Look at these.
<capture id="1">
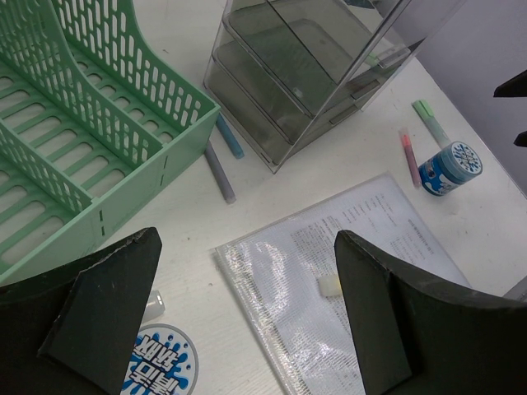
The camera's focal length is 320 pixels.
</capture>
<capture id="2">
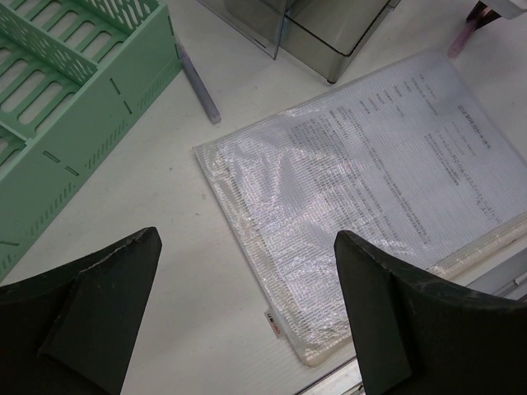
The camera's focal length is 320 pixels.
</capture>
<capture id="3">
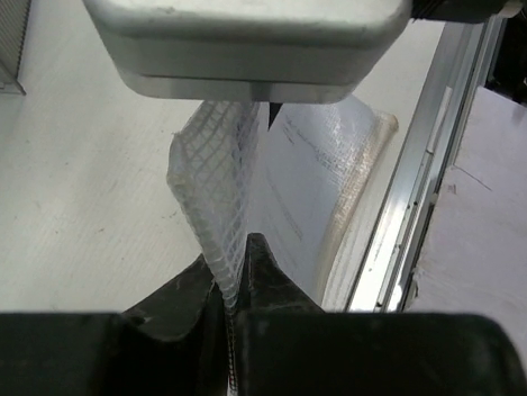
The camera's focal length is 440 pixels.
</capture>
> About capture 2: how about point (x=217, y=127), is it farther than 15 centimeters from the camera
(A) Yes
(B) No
A
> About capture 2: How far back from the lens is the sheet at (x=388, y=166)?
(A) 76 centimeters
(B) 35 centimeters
B
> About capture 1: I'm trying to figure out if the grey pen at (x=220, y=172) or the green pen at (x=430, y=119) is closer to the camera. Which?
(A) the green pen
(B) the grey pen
B
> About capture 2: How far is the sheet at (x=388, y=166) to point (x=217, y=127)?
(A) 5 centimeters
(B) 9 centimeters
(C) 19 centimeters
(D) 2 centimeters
C
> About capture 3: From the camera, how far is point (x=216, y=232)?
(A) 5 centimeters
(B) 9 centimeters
B
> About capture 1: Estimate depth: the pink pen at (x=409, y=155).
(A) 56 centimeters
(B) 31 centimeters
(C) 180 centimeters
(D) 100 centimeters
A
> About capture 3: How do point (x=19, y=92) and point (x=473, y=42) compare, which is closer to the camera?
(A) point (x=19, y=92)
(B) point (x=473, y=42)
A
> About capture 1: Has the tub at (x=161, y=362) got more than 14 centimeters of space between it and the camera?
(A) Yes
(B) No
A
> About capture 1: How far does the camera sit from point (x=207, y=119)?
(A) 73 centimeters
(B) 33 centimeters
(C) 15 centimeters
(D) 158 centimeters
B
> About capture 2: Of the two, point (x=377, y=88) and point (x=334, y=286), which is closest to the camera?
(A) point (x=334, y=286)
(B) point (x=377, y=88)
A
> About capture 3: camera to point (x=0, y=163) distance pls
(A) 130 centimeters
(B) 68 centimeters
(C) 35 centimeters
C
